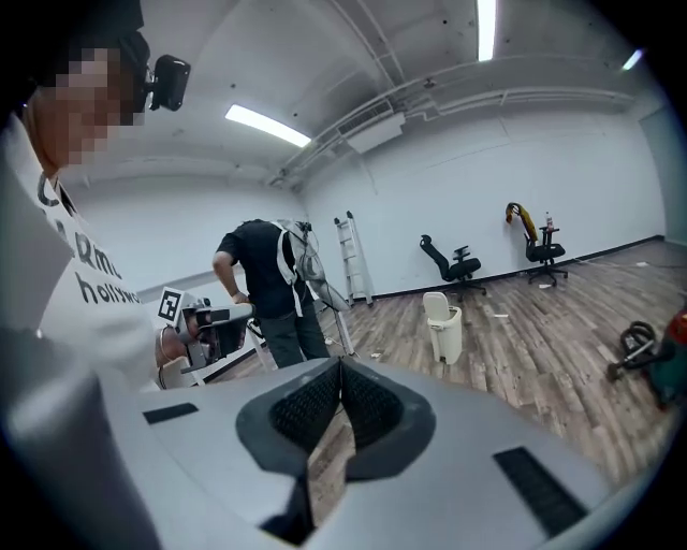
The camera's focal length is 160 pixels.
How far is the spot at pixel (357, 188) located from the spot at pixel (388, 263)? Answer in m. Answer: 1.62
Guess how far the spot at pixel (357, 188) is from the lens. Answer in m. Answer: 3.02
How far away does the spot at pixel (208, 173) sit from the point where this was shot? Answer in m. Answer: 1.96
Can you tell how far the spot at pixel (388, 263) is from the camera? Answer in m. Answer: 3.09
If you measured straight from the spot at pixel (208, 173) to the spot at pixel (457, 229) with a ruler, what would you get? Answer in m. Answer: 4.23
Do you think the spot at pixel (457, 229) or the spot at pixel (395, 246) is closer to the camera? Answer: spot at pixel (457, 229)
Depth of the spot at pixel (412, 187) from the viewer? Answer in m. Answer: 2.52
